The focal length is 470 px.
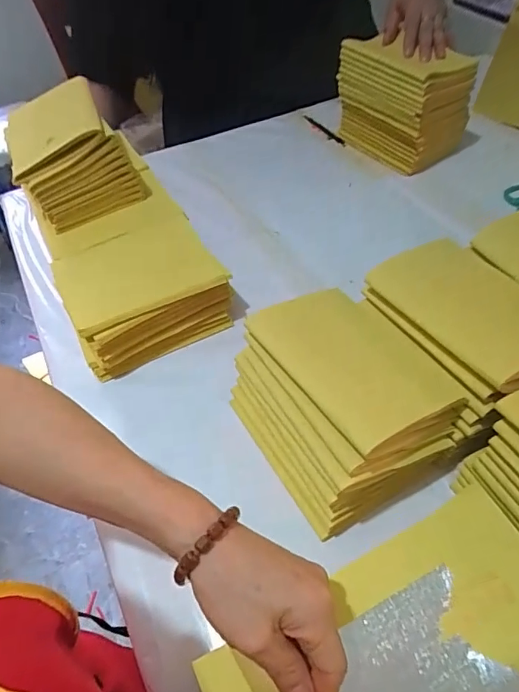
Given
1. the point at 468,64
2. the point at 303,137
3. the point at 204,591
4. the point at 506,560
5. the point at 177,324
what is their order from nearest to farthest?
1. the point at 204,591
2. the point at 506,560
3. the point at 177,324
4. the point at 468,64
5. the point at 303,137

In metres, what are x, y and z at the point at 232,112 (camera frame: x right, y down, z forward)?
(-0.078, -0.671, 1.343)

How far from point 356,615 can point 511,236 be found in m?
0.372

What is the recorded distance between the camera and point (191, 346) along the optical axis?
0.536m

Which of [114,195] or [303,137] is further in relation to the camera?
[303,137]

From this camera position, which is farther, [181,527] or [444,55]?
[444,55]

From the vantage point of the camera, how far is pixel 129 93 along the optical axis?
121.8cm

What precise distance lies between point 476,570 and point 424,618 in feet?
0.159

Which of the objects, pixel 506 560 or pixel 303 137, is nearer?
pixel 506 560

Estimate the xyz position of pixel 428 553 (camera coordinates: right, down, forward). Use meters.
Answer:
(0.118, 0.145, 0.326)

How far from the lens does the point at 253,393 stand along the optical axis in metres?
0.438

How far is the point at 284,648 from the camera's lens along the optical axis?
0.248 m

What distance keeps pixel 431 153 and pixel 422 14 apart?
0.633 feet

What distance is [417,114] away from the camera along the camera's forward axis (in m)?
0.656

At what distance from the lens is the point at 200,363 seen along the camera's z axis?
524 millimetres

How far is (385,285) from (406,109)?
372 millimetres

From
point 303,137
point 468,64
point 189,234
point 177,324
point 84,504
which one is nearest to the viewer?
point 84,504

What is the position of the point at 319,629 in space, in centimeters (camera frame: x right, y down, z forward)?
(3.1, 14.7, 24.2)

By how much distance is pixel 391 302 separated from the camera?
0.426 m

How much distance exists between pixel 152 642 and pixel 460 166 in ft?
2.436

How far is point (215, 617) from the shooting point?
241mm

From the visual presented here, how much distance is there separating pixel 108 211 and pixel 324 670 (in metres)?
0.528

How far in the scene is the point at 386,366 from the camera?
15.18 inches
